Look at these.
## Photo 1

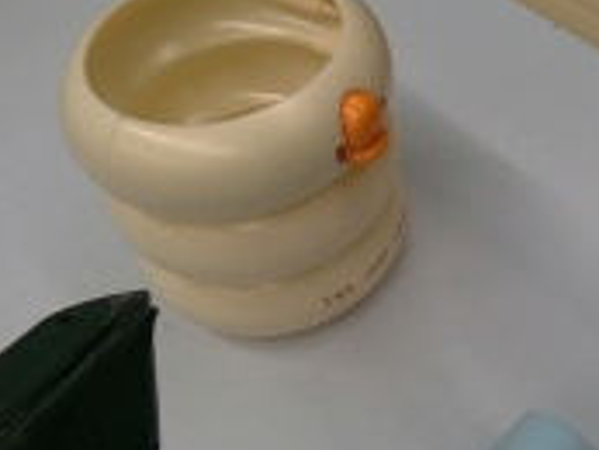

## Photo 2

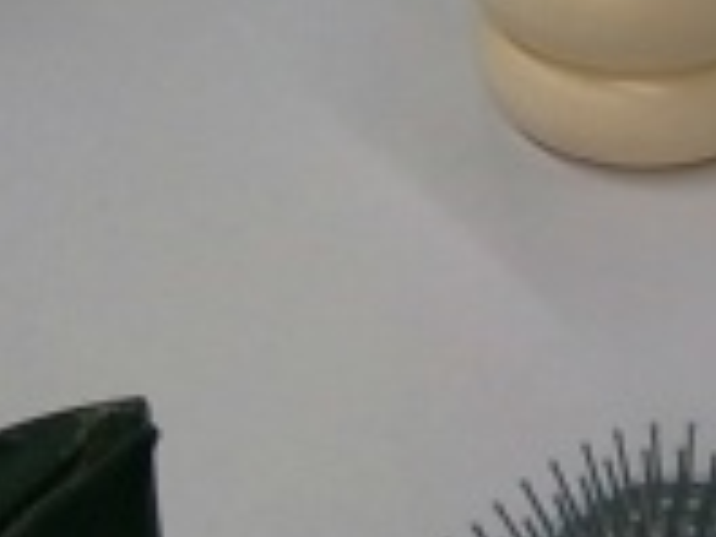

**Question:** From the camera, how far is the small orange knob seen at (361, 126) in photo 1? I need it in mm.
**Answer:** 215 millimeters

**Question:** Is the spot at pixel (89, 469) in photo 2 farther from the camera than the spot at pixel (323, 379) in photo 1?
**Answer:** No

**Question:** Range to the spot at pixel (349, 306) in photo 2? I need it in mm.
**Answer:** 313 millimeters

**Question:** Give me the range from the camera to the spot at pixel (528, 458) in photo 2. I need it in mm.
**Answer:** 266 millimeters

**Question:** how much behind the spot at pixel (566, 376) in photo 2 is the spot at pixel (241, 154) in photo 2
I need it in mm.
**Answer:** 86 millimeters

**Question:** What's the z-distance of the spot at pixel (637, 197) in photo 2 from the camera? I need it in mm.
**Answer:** 318 millimeters

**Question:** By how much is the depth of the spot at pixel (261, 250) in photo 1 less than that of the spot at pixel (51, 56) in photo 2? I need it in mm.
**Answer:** 184 millimeters

